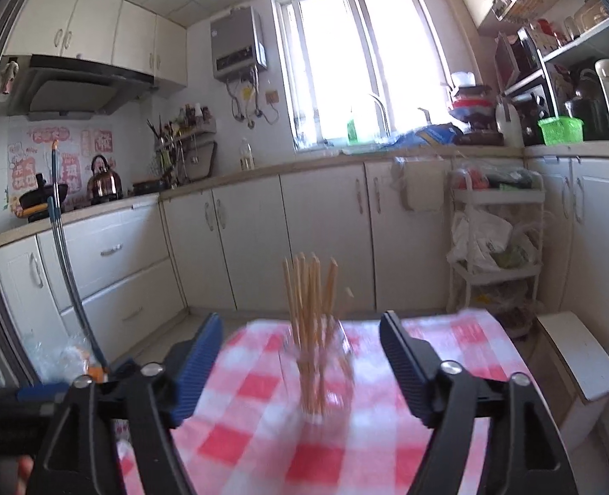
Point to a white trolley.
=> 495,255
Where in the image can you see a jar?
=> 325,374
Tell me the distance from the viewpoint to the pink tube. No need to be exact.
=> can't see any pink tube
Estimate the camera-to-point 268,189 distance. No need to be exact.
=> 115 cm
